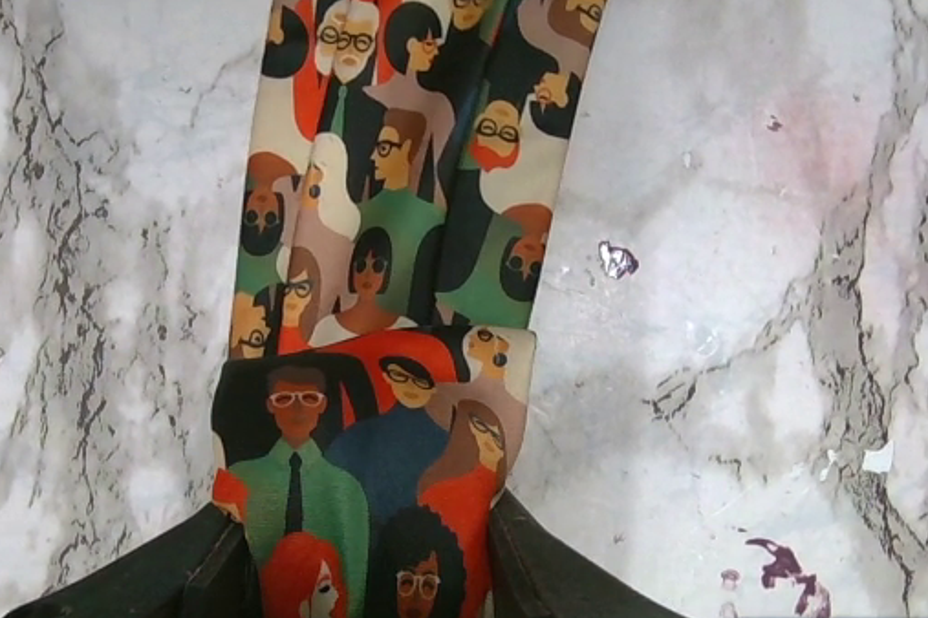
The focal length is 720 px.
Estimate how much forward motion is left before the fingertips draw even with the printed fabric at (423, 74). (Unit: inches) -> 2.8 in
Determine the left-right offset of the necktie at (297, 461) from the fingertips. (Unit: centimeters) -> left 1.1 cm
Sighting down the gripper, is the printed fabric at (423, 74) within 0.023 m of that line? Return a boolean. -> false
